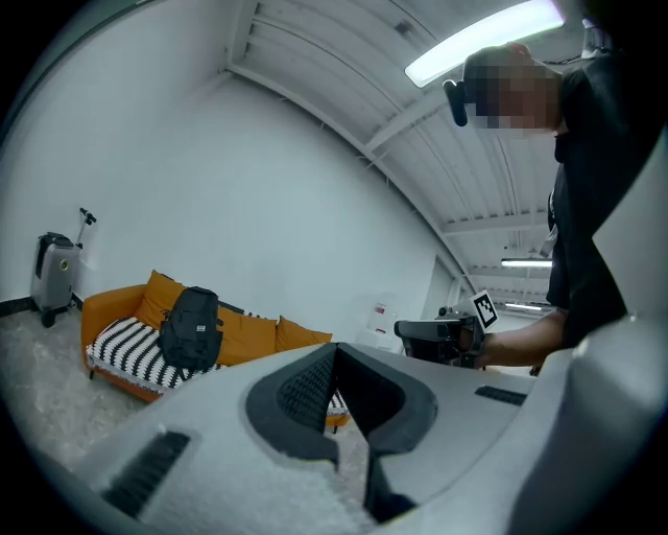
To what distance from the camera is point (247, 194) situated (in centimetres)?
116.3

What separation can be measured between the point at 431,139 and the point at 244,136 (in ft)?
6.169

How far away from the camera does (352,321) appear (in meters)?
1.694

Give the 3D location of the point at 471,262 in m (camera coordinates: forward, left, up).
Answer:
(3.024, -3.224, 0.143)

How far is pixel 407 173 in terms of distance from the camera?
1821 millimetres

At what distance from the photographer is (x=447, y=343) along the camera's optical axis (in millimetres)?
203

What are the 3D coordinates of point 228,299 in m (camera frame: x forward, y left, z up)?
(1.096, 0.833, -0.240)

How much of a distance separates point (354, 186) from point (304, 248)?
95.4 cm

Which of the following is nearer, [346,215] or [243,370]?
[243,370]

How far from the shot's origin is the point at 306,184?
142.0 centimetres

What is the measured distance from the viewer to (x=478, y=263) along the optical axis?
2.915 m

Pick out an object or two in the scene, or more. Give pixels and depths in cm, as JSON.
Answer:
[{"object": "backpack", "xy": [191, 328], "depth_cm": 60.8}]

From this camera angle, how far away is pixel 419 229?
2.330 metres

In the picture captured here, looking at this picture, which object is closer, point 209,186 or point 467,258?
point 209,186

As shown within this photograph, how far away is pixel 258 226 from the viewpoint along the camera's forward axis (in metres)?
1.219

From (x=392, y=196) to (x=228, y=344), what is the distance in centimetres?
239.3

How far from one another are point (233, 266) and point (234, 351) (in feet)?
2.075

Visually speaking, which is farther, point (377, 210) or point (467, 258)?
point (467, 258)
